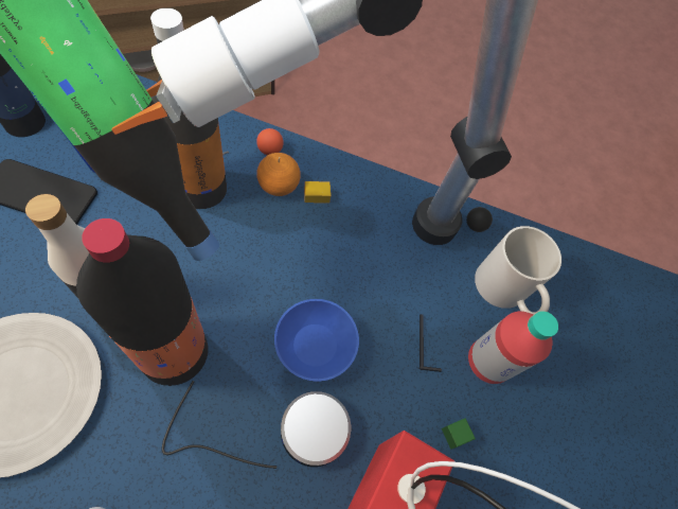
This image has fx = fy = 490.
Input: How far off is the bottle at [97, 103] from the block at [317, 192] (cm)? Number only.
Output: 41.2
Input: The surface at [84, 48] or the block at [317, 192]: which one is farther away from the camera?
Output: block at [317, 192]
Input: Going by depth from the camera, is the bottle at [97, 103] the nearer one relative to the mug at [528, 259]? (yes/no)
Output: Yes.
Input: Tell me whether the surface at [333, 416] is closer to the camera than the surface at [208, 192]. (yes/no)
Output: Yes.
Input: I'd like the distance from the camera to the surface at [90, 197]. [cm] Number only.
Output: 72.4
